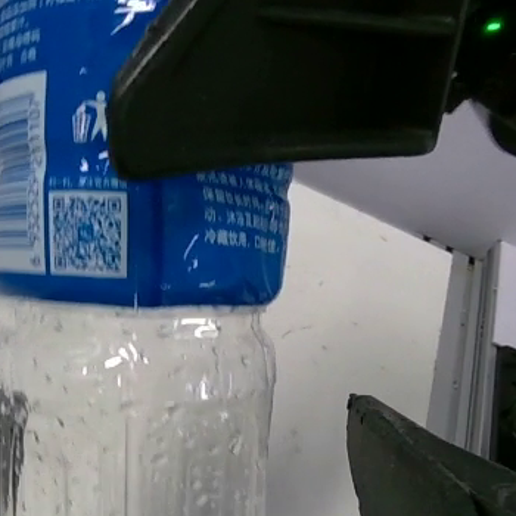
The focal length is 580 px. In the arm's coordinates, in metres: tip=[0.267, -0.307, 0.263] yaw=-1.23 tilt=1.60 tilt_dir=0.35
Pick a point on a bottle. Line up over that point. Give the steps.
Bottle: at (131, 354)
Going straight down, the gripper lands at: (183, 406)
Error right in the picture: about -0.019 m
Error up in the picture: about -0.023 m, ignoring height (the point only appears above the landing spot because of the viewpoint)
Picture right, in the arm's axes = (cos(yaw), sin(yaw)) = (cos(-1.23), sin(-1.23)) = (0.334, -0.942)
Picture up, in the arm's axes = (-sin(yaw), cos(yaw)) = (0.942, 0.334)
Move = error right * picture right + error up * picture up = -0.019 * (0.334, -0.942) + (-0.023) * (0.942, 0.334) = (-0.028, 0.010) m
Target = tip + move = (0.267, -0.307) + (-0.028, 0.010) = (0.239, -0.297) m
Length of the move = sqrt((-0.028)^2 + 0.010^2) = 0.030 m
Lined up before moving (within 0.02 m)? 0.030 >= 0.02, so no
